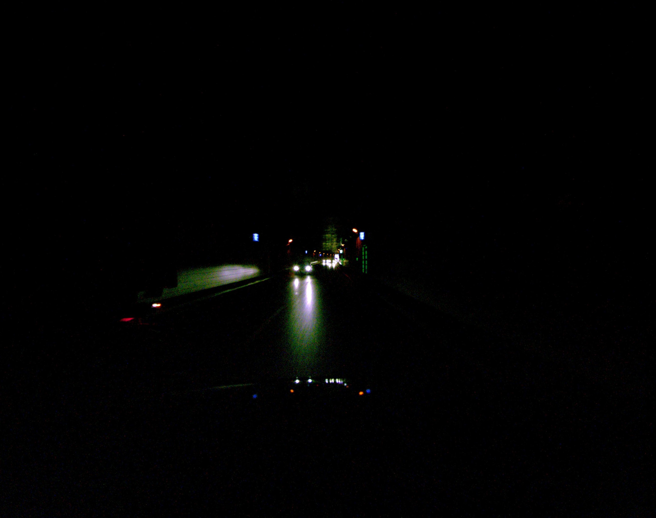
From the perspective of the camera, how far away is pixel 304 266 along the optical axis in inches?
961

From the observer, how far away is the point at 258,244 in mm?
19463

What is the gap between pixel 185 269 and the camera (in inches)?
383

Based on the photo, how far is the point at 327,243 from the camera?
149 ft

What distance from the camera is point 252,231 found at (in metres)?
17.8

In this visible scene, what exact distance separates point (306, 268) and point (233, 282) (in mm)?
10277

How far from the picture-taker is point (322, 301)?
356 inches

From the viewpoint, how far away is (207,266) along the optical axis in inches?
450

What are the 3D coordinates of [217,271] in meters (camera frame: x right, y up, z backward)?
(-6.05, -0.55, -12.42)

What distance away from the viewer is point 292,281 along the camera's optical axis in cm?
1798

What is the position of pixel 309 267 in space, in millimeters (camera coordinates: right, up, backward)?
(-2116, -688, -24401)

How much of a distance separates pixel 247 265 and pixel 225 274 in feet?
11.9

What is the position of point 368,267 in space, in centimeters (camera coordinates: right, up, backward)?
(295, -42, -1741)

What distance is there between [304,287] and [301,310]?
612 cm

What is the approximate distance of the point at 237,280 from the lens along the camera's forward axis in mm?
15051
